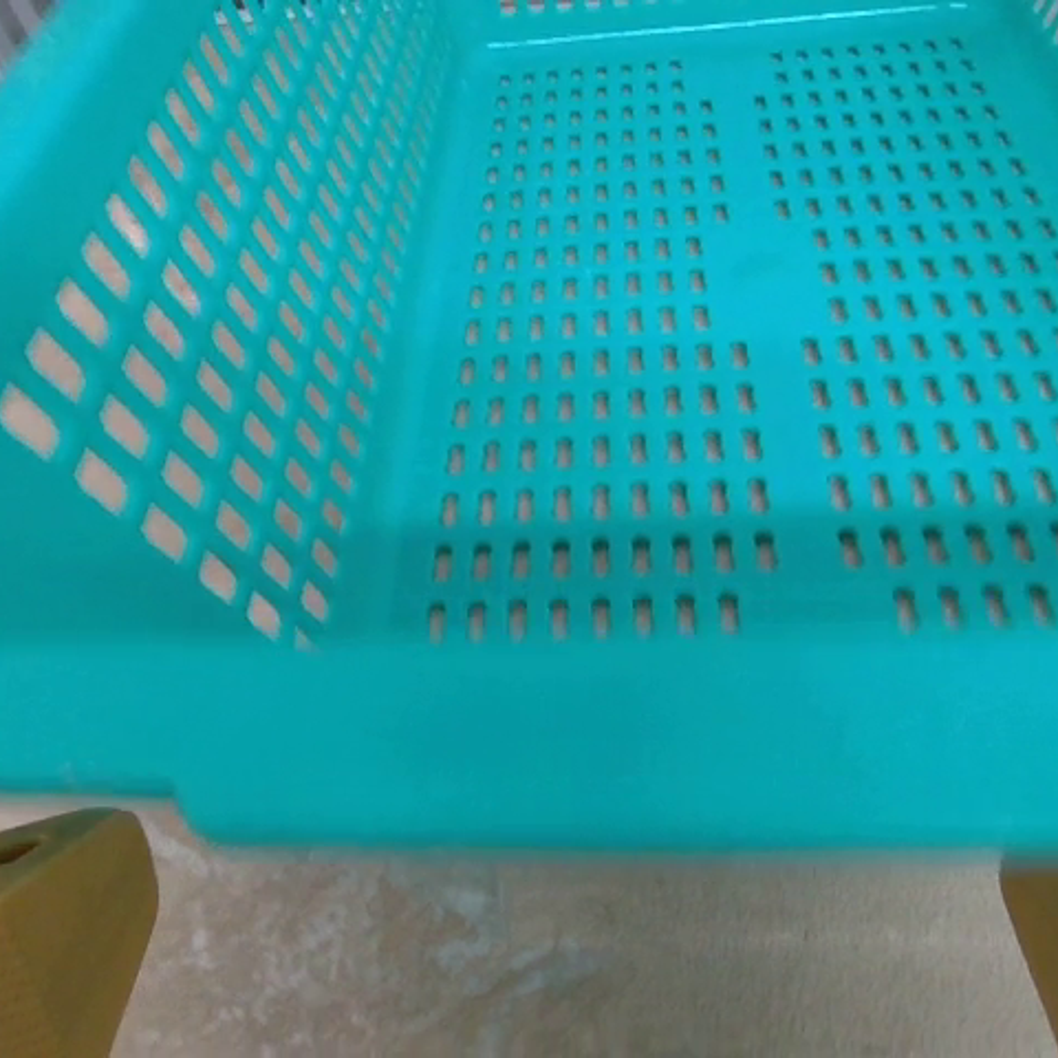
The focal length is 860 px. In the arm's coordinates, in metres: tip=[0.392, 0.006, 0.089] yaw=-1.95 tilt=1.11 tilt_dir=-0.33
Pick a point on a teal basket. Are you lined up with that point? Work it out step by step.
Teal basket: pixel (558, 424)
Going straight down, the gripper lands at: (569, 837)
Gap right in the picture ≈ -0.008 m
Gap up in the picture ≈ 0.118 m
Picture right, in the arm's axes = (cos(yaw), sin(yaw)) = (cos(-1.95), sin(-1.95)) = (-0.370, -0.929)
Picture up, in the arm's axes = (-sin(yaw), cos(yaw)) = (0.929, -0.370)
Move = gap right × picture right + gap up × picture up = -0.008 × (-0.370, -0.929) + 0.118 × (0.929, -0.370) = (0.113, -0.036) m
New position = tip + move = (0.392, 0.006) + (0.113, -0.036) = (0.505, -0.030) m
Length of the move = √(0.113² + (-0.036)²) = 0.119 m
Lined up (within 0.02 m)? 0.119 ≥ 0.02, so no
